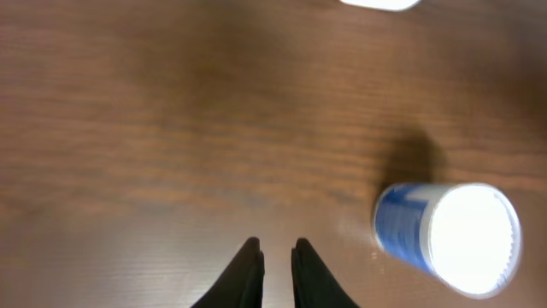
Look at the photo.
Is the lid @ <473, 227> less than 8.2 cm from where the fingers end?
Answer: Nope.
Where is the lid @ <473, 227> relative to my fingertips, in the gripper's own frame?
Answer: Right by 14.8 cm, down by 6.7 cm, forward by 9.0 cm.
